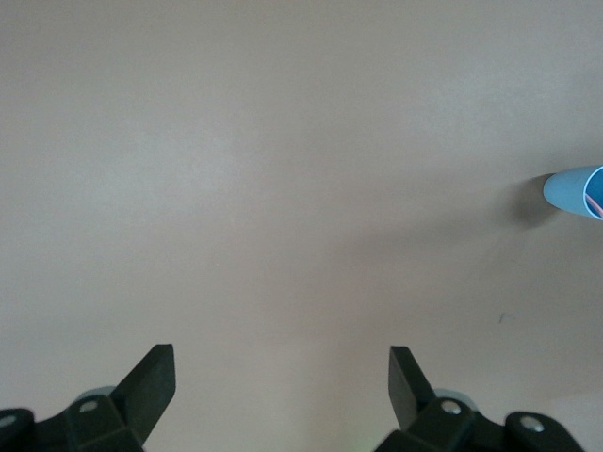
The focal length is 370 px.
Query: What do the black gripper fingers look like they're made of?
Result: They look like they're made of dark plastic or painted metal, held together with metal screws.
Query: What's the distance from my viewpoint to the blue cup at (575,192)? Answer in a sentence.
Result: It's roughly 513 mm from the lens.
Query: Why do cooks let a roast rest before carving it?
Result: Resting lets the juices settle back into the meat, so less runs out when it's cut.
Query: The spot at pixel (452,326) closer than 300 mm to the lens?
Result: No
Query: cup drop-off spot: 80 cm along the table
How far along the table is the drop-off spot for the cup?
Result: The drop-off spot is 80 cm along the table.
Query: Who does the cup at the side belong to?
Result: I can't tell from the photo who owns the cup.
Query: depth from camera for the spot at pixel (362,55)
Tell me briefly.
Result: Roughly 563 mm from the viewpoint.
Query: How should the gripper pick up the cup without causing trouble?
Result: It should grip the cup gently around its sides and keep it steady so that anything inside doesn't fall out.
